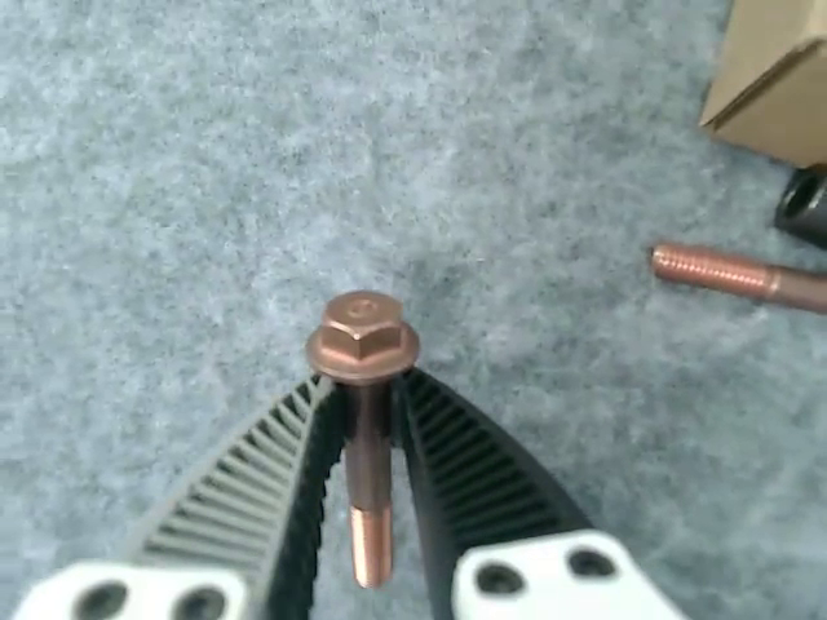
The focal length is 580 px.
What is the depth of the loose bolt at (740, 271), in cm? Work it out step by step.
Actual span ~ 1.0 cm
Endpoints: (736, 294), (744, 257)
Span in the image = sqrt((744 - 736)**2 + (294 - 257)**2) = 38 px
Distance = focal length * actual span / span in the image = 580 * 1.0 / 38 = 15.3 cm
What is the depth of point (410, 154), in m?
0.170
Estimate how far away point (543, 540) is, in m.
0.078
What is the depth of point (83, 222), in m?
0.170
